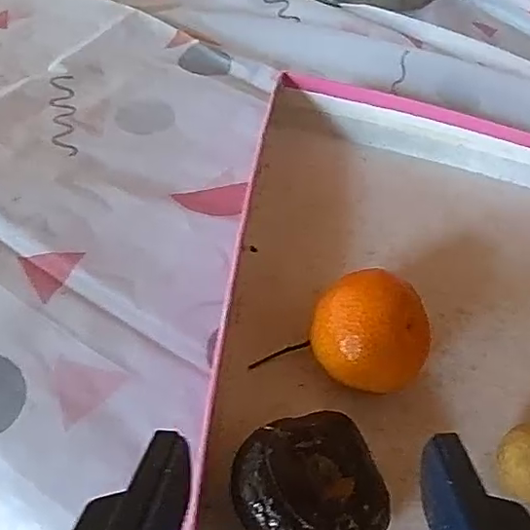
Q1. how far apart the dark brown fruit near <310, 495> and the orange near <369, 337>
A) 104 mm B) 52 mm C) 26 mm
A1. B

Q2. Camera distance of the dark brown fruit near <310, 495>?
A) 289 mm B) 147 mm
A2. B

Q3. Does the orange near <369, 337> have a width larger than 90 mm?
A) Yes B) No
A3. B

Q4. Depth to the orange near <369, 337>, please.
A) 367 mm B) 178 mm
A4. B

